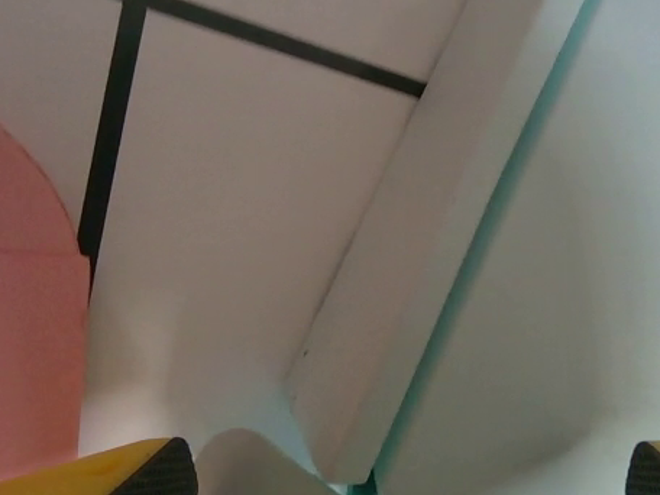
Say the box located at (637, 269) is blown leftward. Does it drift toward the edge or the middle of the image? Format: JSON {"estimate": "the middle"}
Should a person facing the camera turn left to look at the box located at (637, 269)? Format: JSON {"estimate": "yes"}
